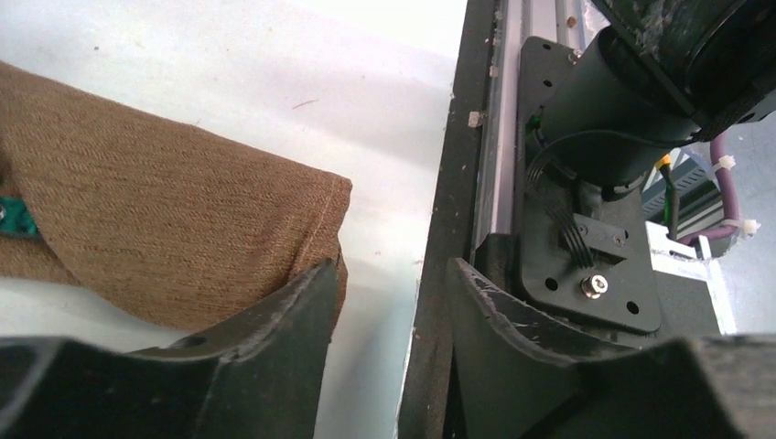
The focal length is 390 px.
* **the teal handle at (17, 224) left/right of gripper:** Left.
